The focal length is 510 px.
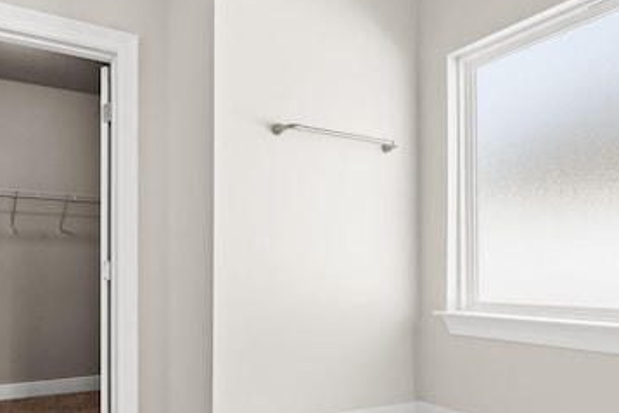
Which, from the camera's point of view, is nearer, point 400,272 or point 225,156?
point 225,156

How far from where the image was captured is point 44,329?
145 inches

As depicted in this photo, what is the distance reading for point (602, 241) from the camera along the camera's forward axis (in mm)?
1975

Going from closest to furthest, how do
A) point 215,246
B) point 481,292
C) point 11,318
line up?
1. point 215,246
2. point 481,292
3. point 11,318

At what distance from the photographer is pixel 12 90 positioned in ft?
12.1

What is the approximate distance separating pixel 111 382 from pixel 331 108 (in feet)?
4.81

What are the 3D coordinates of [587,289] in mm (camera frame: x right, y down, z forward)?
(944, 304, 1989)

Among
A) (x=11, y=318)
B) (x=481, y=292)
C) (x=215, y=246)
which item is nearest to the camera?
(x=215, y=246)

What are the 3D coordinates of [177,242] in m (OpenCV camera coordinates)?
(-0.55, 0.15, 2.06)

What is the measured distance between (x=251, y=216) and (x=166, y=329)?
65 cm

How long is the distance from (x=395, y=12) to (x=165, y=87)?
1069 mm

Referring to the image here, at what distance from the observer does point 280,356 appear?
1.94 meters

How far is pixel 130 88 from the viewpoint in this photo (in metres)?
2.10

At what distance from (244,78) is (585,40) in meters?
1.20

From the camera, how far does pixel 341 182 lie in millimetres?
2190

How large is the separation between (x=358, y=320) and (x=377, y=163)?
68 cm

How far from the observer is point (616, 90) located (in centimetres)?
199

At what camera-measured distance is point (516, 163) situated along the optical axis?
2.25 m

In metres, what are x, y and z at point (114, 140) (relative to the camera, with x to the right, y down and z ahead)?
(-0.82, -0.28, 2.08)

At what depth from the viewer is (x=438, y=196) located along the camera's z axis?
2.41 meters

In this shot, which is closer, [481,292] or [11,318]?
[481,292]

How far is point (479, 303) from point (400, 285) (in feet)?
1.05

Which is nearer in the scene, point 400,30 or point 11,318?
point 400,30
